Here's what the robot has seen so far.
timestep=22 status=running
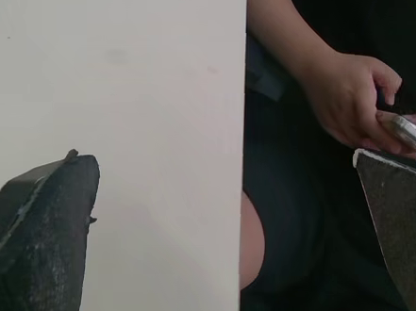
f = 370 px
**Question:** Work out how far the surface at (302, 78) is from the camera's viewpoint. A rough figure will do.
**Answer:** 18 in

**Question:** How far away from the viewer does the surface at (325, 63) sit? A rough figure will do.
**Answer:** 17 in

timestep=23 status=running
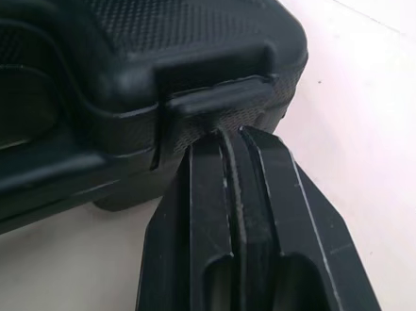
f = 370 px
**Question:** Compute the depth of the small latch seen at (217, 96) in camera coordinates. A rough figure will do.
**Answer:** 3 in

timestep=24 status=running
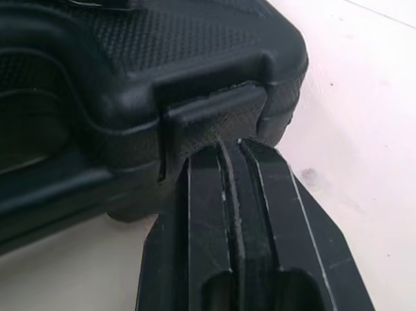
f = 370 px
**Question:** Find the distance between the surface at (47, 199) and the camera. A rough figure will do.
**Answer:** 3 in

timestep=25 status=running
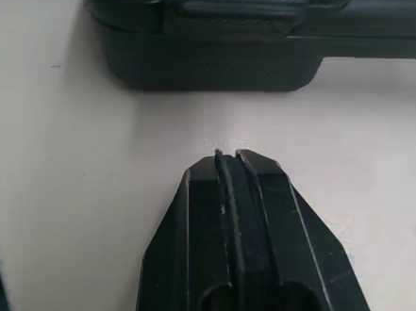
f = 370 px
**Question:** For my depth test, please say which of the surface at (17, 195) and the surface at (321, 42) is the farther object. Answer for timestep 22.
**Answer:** the surface at (321, 42)

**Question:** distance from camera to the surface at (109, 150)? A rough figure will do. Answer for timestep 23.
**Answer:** 3 in

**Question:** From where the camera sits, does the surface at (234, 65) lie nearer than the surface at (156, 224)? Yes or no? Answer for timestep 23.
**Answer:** no

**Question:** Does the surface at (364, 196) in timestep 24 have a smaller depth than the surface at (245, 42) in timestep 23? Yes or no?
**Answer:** no

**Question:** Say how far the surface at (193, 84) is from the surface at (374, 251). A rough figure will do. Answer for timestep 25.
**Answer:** 3 in

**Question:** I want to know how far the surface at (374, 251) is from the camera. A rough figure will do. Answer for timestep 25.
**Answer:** 4 in

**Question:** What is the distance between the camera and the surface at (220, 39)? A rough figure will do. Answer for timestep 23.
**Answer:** 3 in

